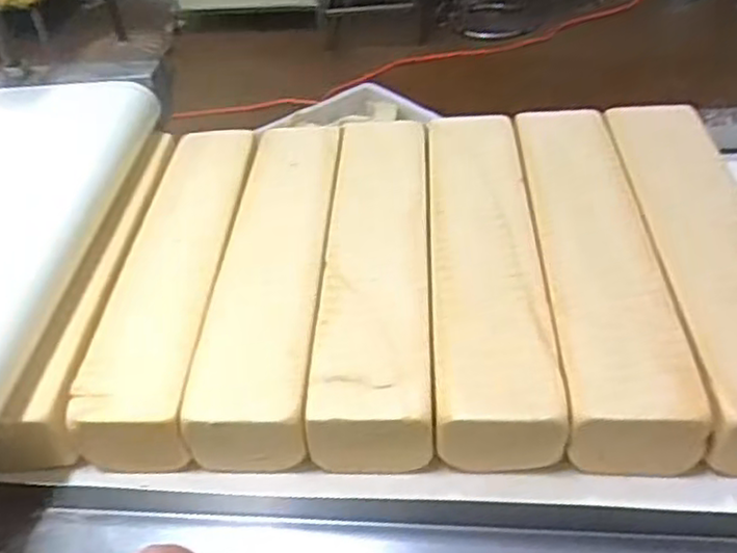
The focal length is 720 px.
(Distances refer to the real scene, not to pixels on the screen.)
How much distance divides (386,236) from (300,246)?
0.067 metres

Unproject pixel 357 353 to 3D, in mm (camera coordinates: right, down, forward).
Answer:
(-7, 49, 460)

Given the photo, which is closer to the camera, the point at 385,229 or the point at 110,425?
the point at 110,425

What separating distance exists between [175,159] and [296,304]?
25.0 centimetres

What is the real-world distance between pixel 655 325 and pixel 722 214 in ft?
0.420

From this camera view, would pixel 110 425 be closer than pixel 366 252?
Yes

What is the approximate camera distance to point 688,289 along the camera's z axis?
486 millimetres

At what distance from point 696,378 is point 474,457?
13.7cm

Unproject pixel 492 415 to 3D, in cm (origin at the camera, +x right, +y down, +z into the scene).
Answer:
(7.2, 8.1, 42.6)

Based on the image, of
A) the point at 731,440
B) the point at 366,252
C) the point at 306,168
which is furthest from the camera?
the point at 306,168

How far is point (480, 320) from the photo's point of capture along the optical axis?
0.479 m

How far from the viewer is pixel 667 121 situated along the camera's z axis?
645mm

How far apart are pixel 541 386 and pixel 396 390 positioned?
8.6 cm

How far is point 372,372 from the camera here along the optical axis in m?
0.447

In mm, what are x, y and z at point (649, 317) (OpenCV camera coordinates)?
(180, 26, 476)

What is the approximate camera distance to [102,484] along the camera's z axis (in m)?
0.458

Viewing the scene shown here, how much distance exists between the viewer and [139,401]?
1.467 ft

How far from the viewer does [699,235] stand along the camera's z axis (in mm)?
526

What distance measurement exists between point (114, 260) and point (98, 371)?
0.389 feet

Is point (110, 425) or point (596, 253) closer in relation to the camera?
point (110, 425)

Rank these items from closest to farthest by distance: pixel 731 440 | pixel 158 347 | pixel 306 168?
pixel 731 440
pixel 158 347
pixel 306 168

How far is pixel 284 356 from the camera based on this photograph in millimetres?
467

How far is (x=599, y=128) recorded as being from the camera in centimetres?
63.9
